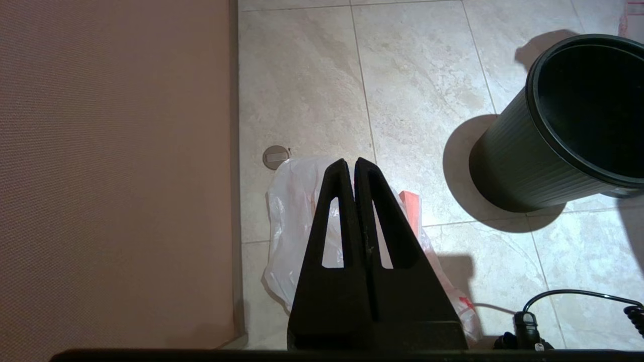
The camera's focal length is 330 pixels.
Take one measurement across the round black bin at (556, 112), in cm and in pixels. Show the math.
True size ~ 27.0 cm
Edges: (556, 43), (556, 204)
Apparent size = 204 - 43 = 161 px
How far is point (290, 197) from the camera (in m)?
0.643
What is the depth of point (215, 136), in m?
0.576
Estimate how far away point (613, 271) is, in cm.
66.7
